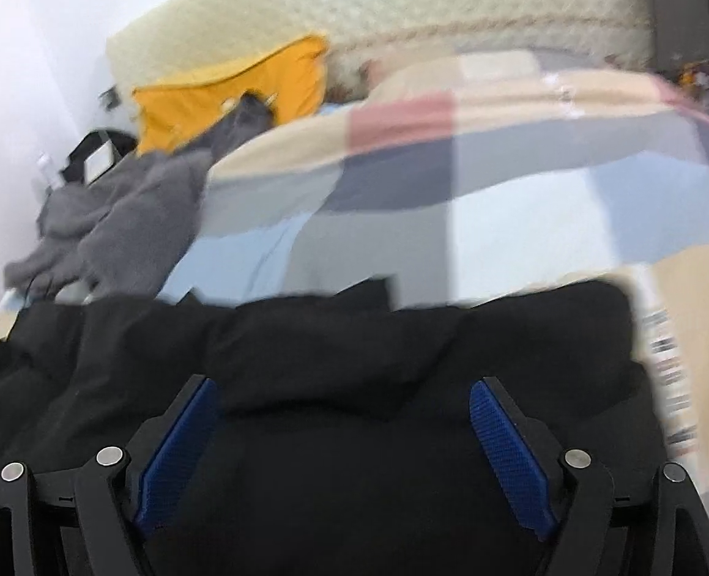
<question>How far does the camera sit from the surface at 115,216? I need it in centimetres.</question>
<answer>Around 49.7 cm.</answer>
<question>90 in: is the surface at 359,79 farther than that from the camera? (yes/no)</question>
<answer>No.</answer>
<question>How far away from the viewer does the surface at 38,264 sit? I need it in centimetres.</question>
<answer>Around 57.5 cm.</answer>
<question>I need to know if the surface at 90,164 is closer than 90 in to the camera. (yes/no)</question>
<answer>Yes.</answer>
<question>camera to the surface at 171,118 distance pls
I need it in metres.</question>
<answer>Around 0.919 m.</answer>
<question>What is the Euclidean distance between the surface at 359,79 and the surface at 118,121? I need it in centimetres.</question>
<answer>Around 103.7 cm.</answer>
